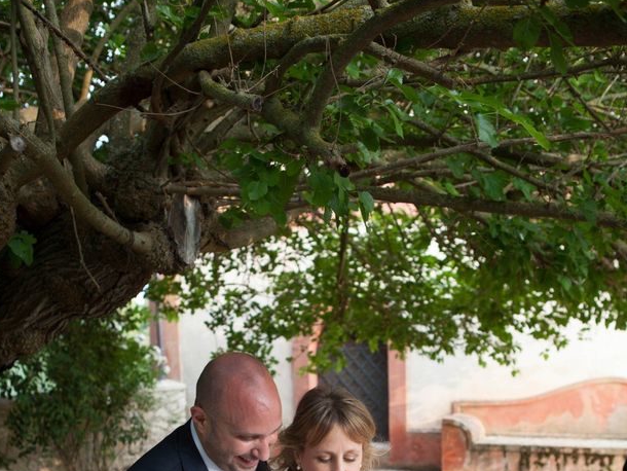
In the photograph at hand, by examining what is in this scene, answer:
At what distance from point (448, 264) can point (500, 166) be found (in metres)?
3.65

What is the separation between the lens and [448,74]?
14.0 feet

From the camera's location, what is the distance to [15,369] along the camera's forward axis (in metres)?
11.7

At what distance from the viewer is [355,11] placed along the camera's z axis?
3.64 meters

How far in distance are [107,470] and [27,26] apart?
892cm

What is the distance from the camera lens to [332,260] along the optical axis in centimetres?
977

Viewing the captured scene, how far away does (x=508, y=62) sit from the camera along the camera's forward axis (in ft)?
20.2

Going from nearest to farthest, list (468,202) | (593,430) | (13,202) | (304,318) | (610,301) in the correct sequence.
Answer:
(13,202) < (468,202) < (610,301) < (304,318) < (593,430)

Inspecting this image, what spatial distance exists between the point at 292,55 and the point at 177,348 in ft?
49.7

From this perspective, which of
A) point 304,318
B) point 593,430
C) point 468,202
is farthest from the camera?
point 593,430

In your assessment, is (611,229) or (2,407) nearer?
(611,229)

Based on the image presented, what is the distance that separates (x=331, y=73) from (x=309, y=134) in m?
0.23

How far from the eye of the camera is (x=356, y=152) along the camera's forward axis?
3.93 m

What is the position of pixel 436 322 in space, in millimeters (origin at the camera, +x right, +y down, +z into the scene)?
(1258, 889, 9599)

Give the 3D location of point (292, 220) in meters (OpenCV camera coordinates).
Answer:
(-0.20, -0.14, 8.81)

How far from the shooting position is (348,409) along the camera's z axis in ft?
10.8

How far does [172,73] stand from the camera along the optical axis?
411 centimetres

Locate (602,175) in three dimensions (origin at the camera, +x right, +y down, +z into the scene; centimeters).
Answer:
(160, -33, 517)

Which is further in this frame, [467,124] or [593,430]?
[593,430]

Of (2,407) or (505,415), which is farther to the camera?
(505,415)

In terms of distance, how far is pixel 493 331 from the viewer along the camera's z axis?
8637 mm

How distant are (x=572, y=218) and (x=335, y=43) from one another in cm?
243

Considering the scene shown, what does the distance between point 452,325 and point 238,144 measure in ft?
18.8
